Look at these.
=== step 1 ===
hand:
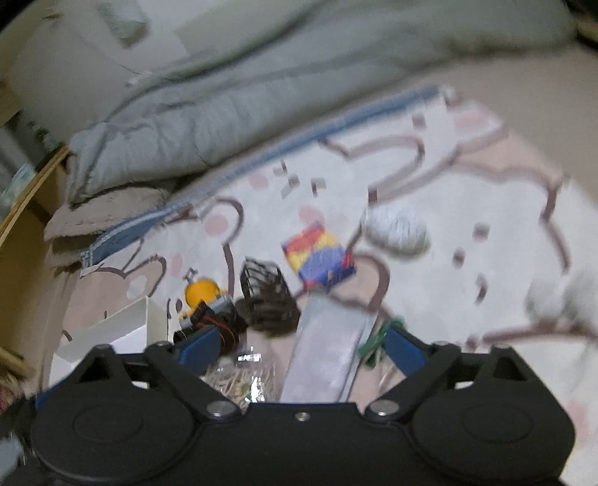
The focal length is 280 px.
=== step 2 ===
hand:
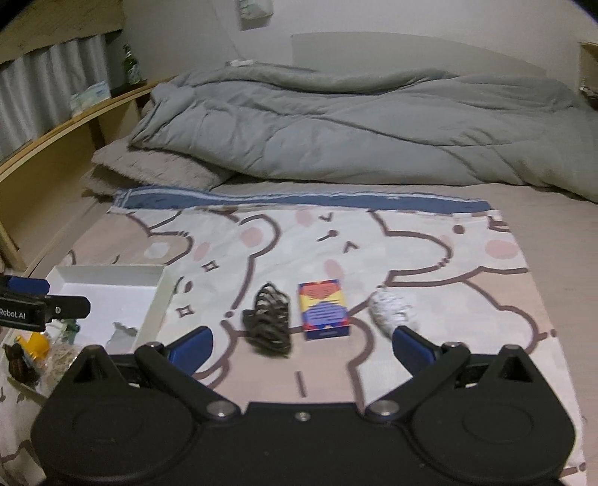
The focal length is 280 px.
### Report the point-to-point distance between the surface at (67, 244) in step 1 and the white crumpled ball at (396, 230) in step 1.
~871 mm

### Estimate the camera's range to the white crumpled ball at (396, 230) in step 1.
~280 mm

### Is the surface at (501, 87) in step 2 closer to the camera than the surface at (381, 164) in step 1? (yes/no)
no

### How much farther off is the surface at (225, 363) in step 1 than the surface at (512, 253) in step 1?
~68 mm

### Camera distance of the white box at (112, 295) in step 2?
~428 mm

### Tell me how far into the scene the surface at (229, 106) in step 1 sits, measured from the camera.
~583 mm

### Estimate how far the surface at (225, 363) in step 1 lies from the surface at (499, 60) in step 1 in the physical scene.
~944 mm

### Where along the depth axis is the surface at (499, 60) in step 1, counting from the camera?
~476 mm

